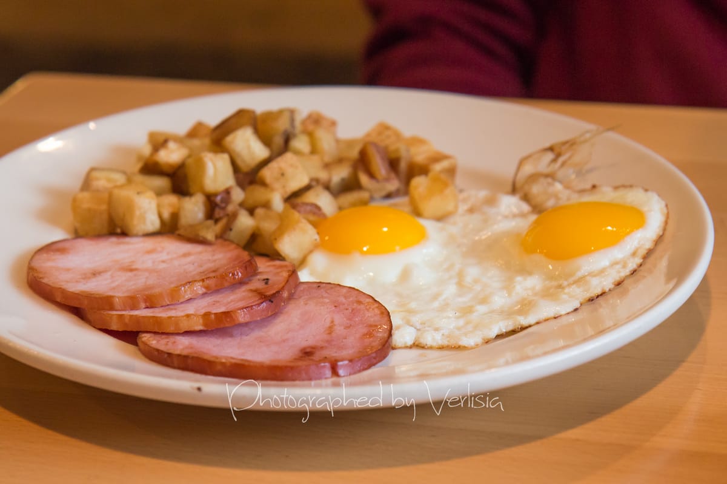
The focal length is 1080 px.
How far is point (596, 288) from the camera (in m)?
0.37
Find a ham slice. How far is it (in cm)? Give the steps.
Position in the image: (286, 339)
Edge pixels: (146, 356), (390, 323)
Size in the image = √((390 − 146)² + (356 − 323)²) = 246 px
Actual size ≈ 7.7 cm
Depth = focal length × actual size ÷ size in the image = 1080 × 7.7 ÷ 246 = 33.8 cm
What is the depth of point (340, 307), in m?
0.36
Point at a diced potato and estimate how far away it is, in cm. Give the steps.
Position in the image: (294, 236)
Edge pixels: (286, 204), (300, 262)
Size in the image = √((300 − 286)² + (262 − 204)²) = 60 px
Actual size ≈ 2.3 cm
Depth = focal length × actual size ÷ size in the image = 1080 × 2.3 ÷ 60 = 41.4 cm
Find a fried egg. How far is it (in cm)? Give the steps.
Position in the image: (487, 259)
Edge pixels: (302, 279), (659, 236)
Size in the image = √((659 − 302)² + (279 − 236)²) = 360 px
Actual size ≈ 13.3 cm
Depth = focal length × actual size ÷ size in the image = 1080 × 13.3 ÷ 360 = 39.9 cm
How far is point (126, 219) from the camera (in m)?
0.42
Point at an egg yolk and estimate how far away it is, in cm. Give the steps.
Position in the image: (580, 229)
Edge pixels: (522, 242), (643, 215)
Size in the image = √((643 − 522)² + (242 − 215)²) = 124 px
Actual size ≈ 4.6 cm
Depth = focal length × actual size ÷ size in the image = 1080 × 4.6 ÷ 124 = 40.1 cm
